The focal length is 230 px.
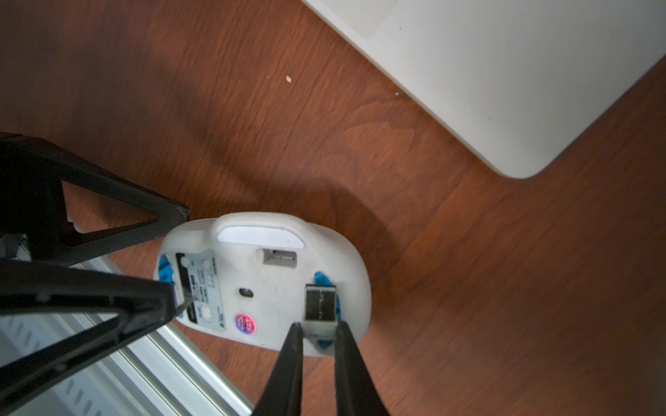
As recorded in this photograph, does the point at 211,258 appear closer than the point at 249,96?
Yes

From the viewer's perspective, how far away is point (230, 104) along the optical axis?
0.14 metres

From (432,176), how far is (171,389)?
0.22 meters

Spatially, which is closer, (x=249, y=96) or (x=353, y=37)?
(x=353, y=37)

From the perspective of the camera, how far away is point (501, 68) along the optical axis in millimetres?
94

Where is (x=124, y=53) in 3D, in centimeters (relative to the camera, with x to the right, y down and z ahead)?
(-12.7, -9.1, 15.0)

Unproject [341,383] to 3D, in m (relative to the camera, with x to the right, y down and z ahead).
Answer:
(0.006, 0.054, 0.075)

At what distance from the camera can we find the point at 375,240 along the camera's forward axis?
0.12 meters

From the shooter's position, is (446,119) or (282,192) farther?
(282,192)

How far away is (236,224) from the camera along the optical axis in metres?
0.10

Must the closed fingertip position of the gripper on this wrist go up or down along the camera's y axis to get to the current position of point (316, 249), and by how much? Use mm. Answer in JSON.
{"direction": "up", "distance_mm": 34}

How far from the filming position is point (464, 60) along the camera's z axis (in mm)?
97

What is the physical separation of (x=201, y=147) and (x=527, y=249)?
178mm

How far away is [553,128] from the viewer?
0.09 metres

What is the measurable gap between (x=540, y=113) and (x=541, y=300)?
0.253 feet

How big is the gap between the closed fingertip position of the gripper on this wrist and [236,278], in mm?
47

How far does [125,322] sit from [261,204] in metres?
0.07

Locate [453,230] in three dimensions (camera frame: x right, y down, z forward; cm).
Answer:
(6.3, 1.2, 11.2)

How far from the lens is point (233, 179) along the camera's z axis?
138 mm

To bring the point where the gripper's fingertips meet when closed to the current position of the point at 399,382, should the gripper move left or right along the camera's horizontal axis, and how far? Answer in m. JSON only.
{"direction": "right", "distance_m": 0.041}

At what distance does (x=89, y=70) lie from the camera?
0.16 meters

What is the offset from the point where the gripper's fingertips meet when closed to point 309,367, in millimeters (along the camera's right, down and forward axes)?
(-8, 40, 43)

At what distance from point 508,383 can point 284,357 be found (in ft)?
0.38

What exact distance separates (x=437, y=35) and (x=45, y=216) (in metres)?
0.19

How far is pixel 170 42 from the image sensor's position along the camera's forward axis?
0.461 ft
